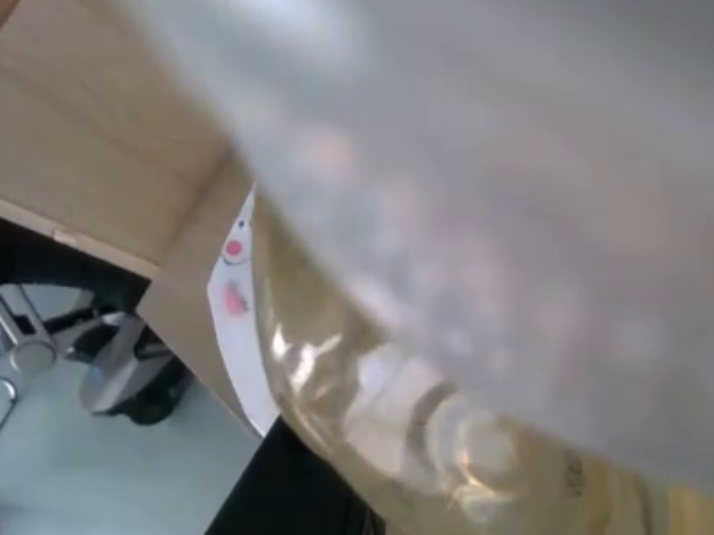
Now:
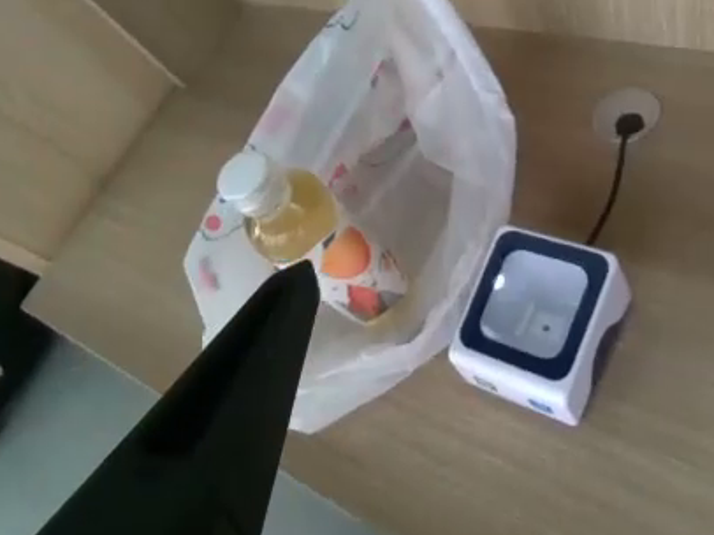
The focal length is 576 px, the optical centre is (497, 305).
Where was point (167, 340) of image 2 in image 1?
hidden
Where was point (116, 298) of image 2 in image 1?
[198, 306]
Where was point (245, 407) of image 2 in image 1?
on the gripper
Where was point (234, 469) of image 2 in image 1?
on the gripper
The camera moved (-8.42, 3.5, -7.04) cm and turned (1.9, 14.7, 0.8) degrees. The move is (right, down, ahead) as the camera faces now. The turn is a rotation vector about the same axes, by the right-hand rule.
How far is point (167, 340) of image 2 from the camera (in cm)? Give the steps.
In image 1: hidden, so can't triangulate
Depth ≈ 56.1 cm
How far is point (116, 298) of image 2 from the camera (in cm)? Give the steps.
In image 1: (198, 306)
Lens distortion: small
Corrected for the turn = (198, 306) rotated by (-1.9, -14.7, -0.8) degrees = (-24, 333)
Shift in x = -24 - 116 = -140 px
Pixels from centre = -24 - 497 = -521 px
Depth = (focal length * move right - pixels from centre * move ahead) / shift = (576 * (-8.42) - (-521) * (-7.04)) / (-140) = (-4849.92 - 3667.84) / (-140) = -8517.76 / (-140) = 60.8 cm
